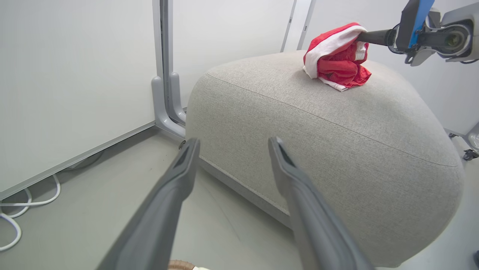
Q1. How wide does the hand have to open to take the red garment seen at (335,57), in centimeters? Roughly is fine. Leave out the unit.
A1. 12

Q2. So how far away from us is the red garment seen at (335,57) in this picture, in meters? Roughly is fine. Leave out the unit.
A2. 0.34

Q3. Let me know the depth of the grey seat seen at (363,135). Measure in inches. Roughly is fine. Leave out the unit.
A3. 11

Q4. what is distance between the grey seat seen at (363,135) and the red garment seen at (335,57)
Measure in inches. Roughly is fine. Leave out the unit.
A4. 6

